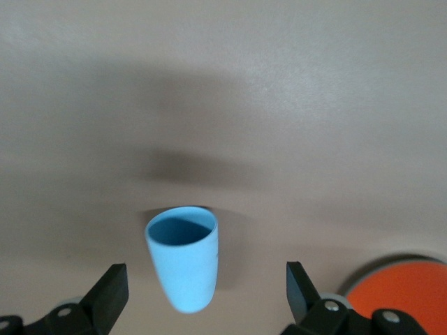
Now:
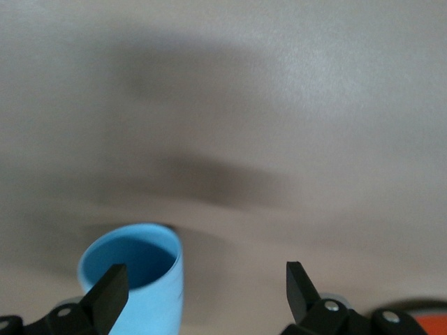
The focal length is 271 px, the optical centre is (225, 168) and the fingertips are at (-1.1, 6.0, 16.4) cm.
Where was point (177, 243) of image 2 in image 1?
[213, 219]
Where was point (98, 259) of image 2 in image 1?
[157, 231]
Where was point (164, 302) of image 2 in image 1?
[206, 257]
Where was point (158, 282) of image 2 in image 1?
[200, 241]
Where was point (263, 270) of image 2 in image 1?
[277, 240]
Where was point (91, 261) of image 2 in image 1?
[153, 231]
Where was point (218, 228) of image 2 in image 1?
[241, 207]
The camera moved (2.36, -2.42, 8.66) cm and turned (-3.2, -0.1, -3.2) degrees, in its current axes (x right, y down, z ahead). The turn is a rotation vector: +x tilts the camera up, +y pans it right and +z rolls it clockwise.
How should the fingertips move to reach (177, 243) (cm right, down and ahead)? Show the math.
Same point in image 1: (213, 219)
Lens distortion: small
With the camera's turn undone = (213, 219) rotated by (3.2, 0.1, 3.2) degrees = (211, 203)
Disparity in y = 203 − 243 = -40 px
Pixels from centre = 203 − 168 = 35 px
Depth = (focal length × move down − pixels from centre × move ahead) ÷ disparity = (271 × (-2.42) − 35 × 8.66) ÷ (-40) = (-655.82 − 303.1) ÷ (-40) = -958.92 ÷ (-40) = 24.0 cm
Right of the camera = (x − centre x) × depth ÷ focal length = (177 − 225) × 24.0 ÷ 271 = -4.3 cm
Down from the camera = (y − centre y) × depth ÷ focal length = (243 − 168) × 24.0 ÷ 271 = 6.6 cm
From the fingertips = (right, down, depth) − fingertips = (-4.3, 6.6, 24.0) − (-1.1, 6.0, 16.4) = (-3.2, 0.6, 7.6) cm
Between the fingers? no
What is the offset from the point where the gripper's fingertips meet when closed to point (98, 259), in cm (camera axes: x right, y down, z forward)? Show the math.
Same point in image 1: (157, 231)
Lens distortion: small
With the camera's turn undone = (157, 231) rotated by (3.2, 0.1, 3.2) degrees = (155, 211)
Disparity in x = 155 − 98 = 57 px
Pixels from centre = 155 − 225 = -70 px
Depth = (focal length × move right − pixels from centre × move ahead) ÷ disparity = (271 × 2.36 − (-70) × 8.66) ÷ 57 = (639.56 − (-606.2)) ÷ 57 = 1245.76 ÷ 57 = 21.9 cm
Right of the camera ≈ -10.3 cm
Down from the camera ≈ 7.5 cm
From the fingertips = (right, down, depth) − fingertips = (-10.3, 7.5, 21.9) − (-1.1, 6.0, 16.4) = (-9.2, 1.5, 5.5) cm
Between the fingers? no
